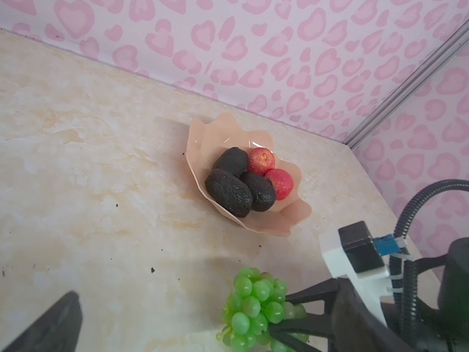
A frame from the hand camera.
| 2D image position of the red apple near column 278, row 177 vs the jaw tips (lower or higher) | higher |
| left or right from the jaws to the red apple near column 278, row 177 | right |
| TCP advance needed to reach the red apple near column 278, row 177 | 36.1 centimeters |
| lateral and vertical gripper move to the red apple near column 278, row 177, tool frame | right 13.7 centimeters / down 17.2 centimeters |
